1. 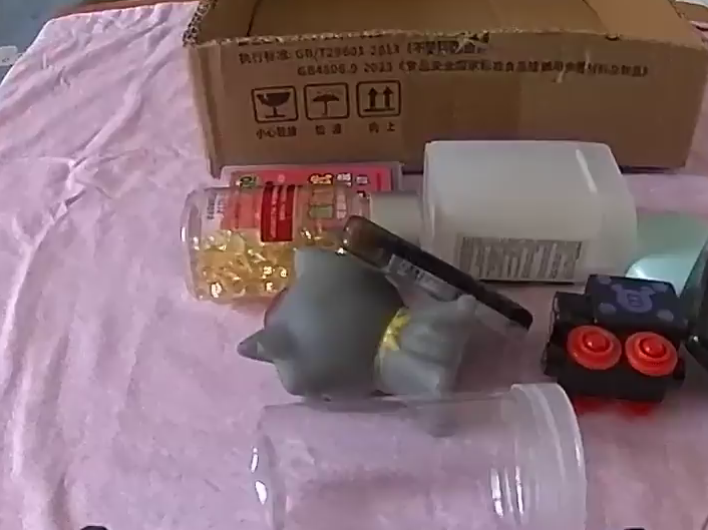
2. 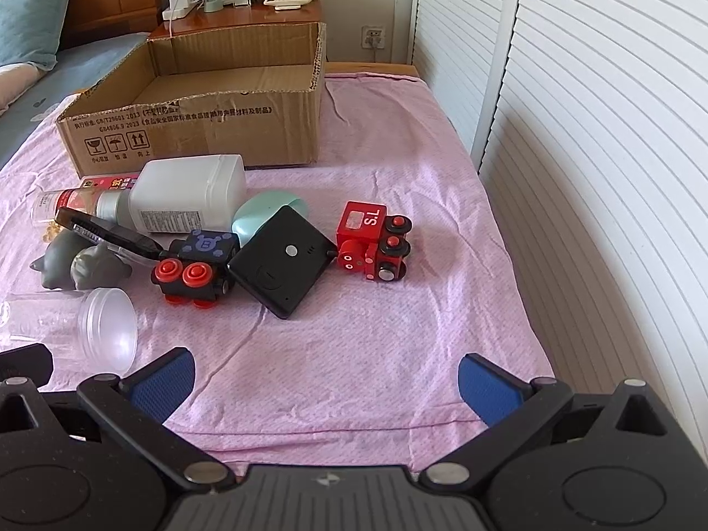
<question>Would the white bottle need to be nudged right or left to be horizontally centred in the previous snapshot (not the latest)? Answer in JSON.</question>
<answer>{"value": "left"}</answer>
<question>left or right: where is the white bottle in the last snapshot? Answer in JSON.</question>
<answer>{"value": "left"}</answer>
